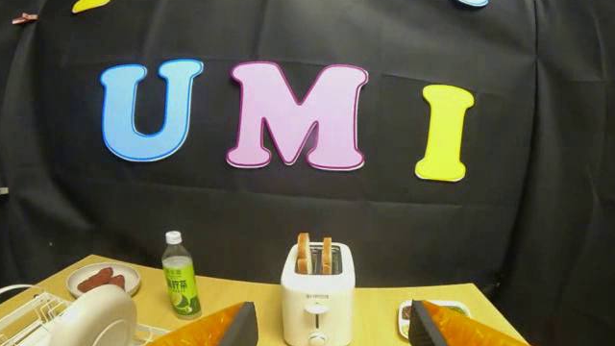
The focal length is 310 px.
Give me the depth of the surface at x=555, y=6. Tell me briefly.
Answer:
64.5 centimeters or so.
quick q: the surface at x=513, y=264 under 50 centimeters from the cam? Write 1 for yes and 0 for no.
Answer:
0
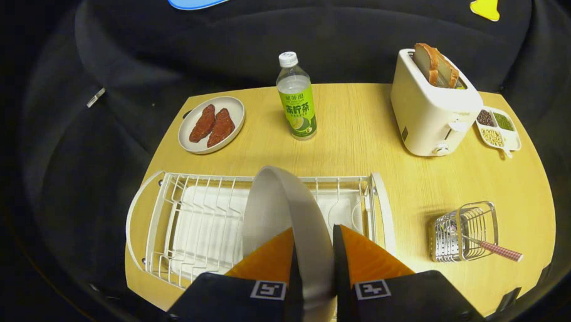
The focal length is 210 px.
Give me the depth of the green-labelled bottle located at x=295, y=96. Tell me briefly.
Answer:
34.1 centimeters or so.
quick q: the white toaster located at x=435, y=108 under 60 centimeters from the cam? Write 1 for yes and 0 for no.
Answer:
1
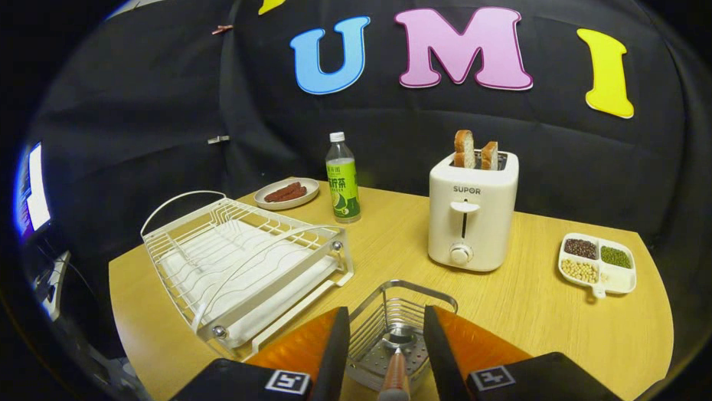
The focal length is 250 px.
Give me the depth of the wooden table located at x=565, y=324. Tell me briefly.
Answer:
18.7 centimeters or so.
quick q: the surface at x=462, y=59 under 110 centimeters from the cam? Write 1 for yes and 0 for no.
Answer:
1
